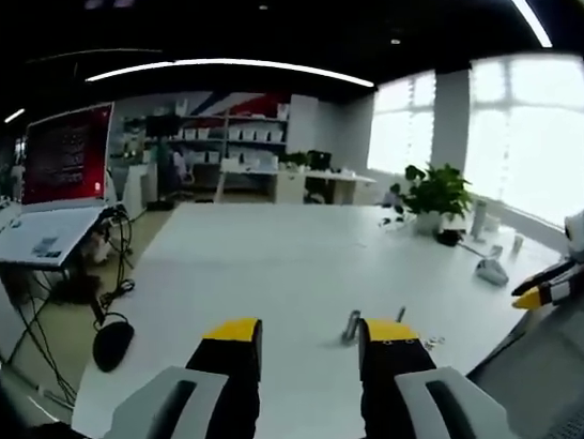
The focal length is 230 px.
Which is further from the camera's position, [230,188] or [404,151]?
[230,188]

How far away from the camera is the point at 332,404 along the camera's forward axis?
0.765ft

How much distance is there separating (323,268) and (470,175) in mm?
2607

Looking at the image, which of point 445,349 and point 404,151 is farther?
point 404,151

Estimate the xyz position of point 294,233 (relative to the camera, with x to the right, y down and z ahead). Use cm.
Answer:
(1.0, 5.5, 86.4)

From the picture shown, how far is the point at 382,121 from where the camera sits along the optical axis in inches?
154.29

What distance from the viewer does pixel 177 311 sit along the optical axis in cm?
39.1

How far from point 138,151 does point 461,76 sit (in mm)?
5751

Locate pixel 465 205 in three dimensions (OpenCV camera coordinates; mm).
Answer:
(877, -74, 902)

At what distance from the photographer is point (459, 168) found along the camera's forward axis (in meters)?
2.23

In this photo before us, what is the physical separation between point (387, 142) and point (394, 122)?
0.41 meters

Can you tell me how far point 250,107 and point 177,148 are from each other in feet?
6.92

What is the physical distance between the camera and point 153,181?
3.46 m

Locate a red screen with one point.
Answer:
(68, 155)

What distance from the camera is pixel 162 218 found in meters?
3.25

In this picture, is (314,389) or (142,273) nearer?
(314,389)

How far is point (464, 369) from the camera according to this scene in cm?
24.6

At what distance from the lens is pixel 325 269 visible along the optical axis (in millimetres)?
619

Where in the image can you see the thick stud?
(352, 326)
